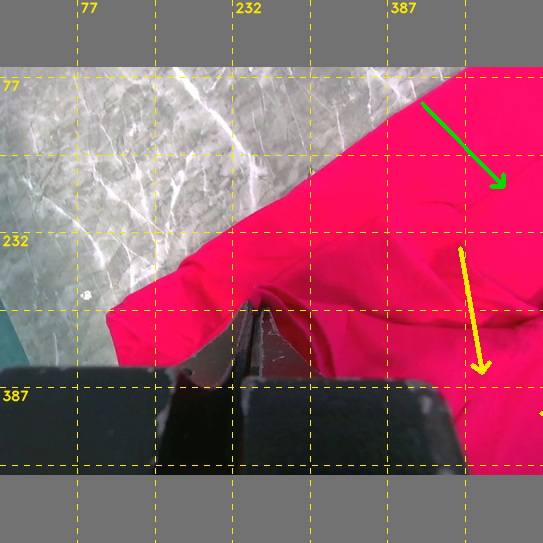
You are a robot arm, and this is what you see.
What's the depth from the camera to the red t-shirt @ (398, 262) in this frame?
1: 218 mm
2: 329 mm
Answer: 1
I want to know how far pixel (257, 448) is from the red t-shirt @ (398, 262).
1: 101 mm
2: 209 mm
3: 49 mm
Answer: 2
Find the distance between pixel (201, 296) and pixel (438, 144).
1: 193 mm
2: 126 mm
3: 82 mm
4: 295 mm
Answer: 1
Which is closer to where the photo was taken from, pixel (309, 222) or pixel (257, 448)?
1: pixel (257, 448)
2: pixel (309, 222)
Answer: 1
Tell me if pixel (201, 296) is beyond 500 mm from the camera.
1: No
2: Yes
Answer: 1
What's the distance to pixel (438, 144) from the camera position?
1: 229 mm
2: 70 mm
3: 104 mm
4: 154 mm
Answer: 1
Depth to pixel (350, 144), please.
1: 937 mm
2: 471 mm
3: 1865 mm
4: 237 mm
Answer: 4
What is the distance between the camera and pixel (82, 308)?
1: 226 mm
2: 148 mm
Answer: 1
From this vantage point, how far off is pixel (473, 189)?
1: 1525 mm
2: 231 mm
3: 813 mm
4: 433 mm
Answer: 2
